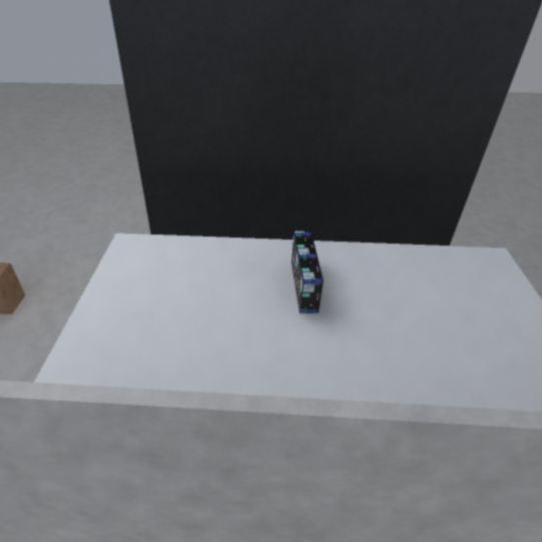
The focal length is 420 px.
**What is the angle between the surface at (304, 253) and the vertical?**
90°

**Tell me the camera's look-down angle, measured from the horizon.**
39°

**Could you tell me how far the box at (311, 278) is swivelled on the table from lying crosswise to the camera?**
86°

